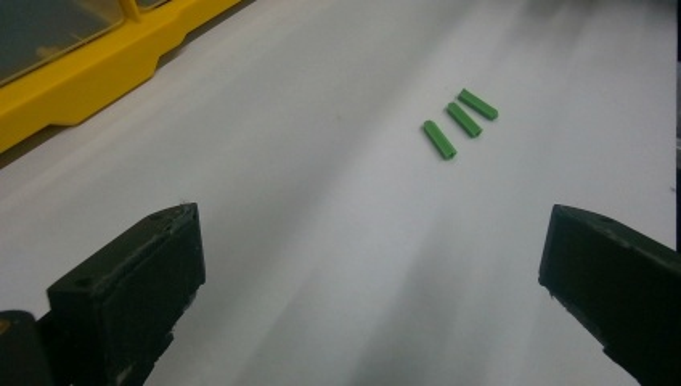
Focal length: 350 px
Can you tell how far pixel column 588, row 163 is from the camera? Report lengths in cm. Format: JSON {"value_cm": 19.1}
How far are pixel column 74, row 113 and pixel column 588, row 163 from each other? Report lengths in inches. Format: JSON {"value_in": 10.6}
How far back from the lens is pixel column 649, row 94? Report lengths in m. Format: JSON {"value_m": 0.231}
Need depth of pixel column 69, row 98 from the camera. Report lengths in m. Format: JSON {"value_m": 0.165}
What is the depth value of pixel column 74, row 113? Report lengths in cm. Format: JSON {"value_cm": 17.1}
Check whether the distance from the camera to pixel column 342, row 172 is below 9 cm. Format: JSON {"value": false}
